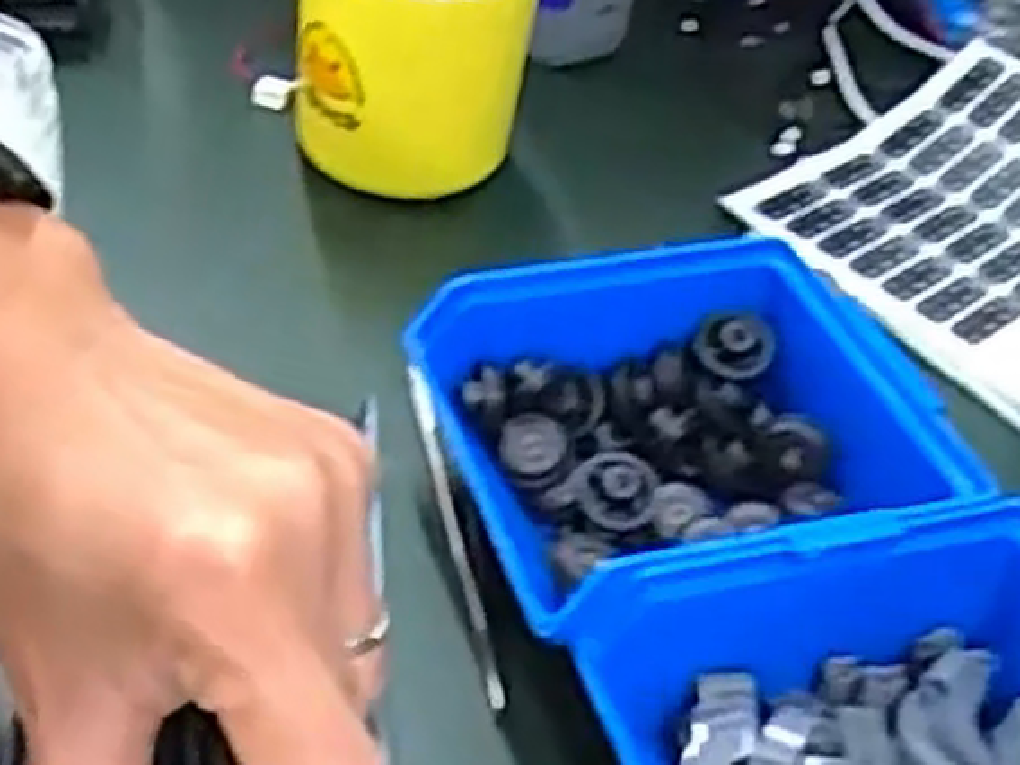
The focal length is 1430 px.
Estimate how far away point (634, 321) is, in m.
0.39
